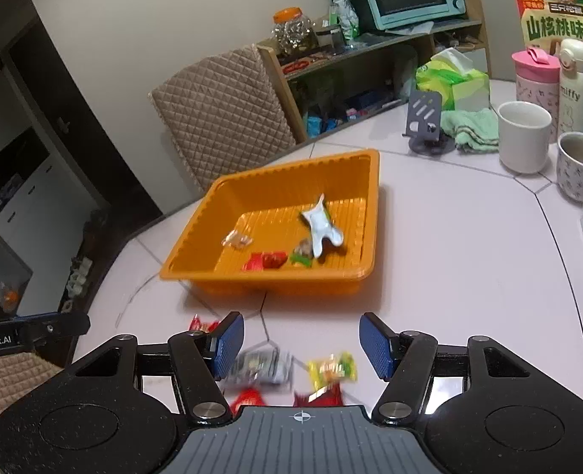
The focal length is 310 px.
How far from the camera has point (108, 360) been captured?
0.247 feet

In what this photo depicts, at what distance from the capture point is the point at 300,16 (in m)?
1.01

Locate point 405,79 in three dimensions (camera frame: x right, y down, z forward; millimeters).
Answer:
(475, -666, 1159)

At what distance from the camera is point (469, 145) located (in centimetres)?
43.6

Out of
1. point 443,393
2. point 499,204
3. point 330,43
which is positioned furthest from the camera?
point 330,43

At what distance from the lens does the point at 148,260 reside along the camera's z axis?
1.850 feet

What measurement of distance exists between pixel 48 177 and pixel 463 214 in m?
3.11

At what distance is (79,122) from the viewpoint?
2.38 m

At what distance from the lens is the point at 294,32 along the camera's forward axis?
100.9 cm

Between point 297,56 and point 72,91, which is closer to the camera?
point 297,56

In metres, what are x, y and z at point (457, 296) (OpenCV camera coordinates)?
(0.175, 0.063, 0.297)

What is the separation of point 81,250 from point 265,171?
2644 millimetres

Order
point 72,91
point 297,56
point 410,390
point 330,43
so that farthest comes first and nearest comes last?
point 72,91
point 297,56
point 330,43
point 410,390

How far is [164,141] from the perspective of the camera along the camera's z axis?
133.7 cm

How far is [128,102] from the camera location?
1.17m

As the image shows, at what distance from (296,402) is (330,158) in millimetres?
323

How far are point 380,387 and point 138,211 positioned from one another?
106.58 inches

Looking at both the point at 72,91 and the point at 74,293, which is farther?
the point at 72,91

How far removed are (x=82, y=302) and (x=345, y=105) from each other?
82.87 inches

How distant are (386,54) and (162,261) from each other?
134.7 centimetres

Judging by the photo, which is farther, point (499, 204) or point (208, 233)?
point (208, 233)

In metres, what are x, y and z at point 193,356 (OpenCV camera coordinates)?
(-0.027, 0.033, 0.080)

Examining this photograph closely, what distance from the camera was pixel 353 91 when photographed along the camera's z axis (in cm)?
135.6
